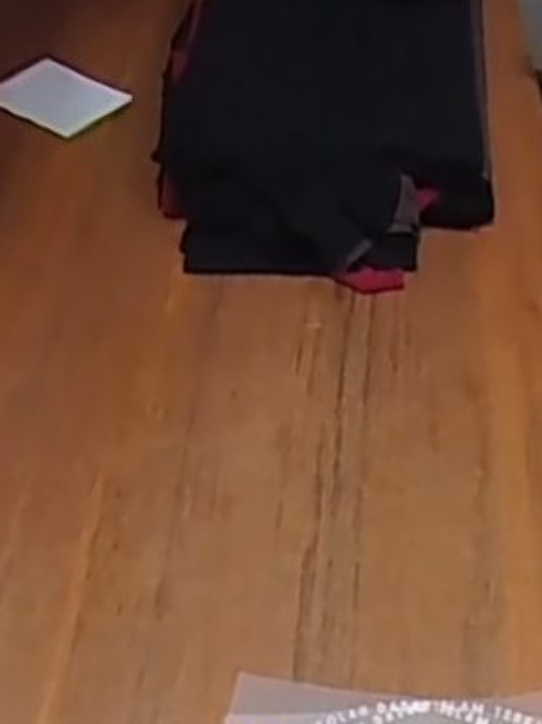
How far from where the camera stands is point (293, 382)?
3.383 ft

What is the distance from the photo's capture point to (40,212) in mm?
1275

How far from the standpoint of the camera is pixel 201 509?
0.937 metres

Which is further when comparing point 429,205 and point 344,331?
point 429,205

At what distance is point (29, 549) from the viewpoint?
0.911m

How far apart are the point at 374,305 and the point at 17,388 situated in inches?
14.09

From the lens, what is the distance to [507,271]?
3.871 feet

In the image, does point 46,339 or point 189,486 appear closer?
point 189,486

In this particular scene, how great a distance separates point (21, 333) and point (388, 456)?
400 millimetres

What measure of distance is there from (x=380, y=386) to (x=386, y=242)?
18.8 centimetres

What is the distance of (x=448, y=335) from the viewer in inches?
42.49

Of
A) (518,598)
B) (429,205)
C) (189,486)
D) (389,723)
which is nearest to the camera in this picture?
(389,723)

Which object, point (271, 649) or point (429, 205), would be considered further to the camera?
point (429, 205)

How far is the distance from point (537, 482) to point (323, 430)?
0.197 meters

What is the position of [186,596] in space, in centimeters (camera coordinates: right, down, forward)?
(-6.8, 18.8, 87.4)

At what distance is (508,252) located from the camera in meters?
1.209

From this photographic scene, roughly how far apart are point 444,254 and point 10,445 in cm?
50.6

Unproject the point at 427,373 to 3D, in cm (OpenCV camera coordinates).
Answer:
(15.1, 1.1, 104.8)

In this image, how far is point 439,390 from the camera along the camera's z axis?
1032mm

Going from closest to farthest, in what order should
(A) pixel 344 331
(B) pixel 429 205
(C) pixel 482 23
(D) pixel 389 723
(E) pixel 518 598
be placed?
(D) pixel 389 723, (E) pixel 518 598, (A) pixel 344 331, (B) pixel 429 205, (C) pixel 482 23

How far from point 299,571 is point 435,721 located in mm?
171

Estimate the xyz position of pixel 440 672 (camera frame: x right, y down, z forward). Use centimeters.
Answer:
(13.0, 23.7, 81.2)

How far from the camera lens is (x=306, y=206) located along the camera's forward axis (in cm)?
115.4
